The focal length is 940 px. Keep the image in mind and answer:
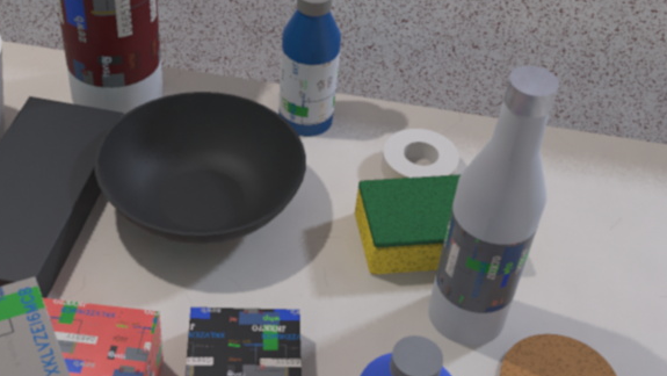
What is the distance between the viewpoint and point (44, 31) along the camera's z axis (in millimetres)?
1061

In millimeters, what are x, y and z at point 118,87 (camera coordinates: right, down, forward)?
(-195, -91, 850)

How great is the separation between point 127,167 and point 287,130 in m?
0.141

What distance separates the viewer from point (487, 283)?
67.3cm

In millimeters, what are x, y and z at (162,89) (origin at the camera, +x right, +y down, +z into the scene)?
(-167, -96, 915)

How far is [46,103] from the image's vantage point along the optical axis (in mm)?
832

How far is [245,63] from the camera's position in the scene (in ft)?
3.438

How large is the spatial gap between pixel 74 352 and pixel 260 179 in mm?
259

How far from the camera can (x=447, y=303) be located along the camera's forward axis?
0.705 metres

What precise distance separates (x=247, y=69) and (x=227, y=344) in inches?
17.89

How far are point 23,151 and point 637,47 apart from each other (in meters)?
0.600

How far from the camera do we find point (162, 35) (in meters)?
1.039

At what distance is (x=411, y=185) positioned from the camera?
789mm

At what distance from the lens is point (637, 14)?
935 mm

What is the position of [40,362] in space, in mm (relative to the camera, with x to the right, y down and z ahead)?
(-116, 69, 367)

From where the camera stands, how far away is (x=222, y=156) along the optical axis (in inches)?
33.12
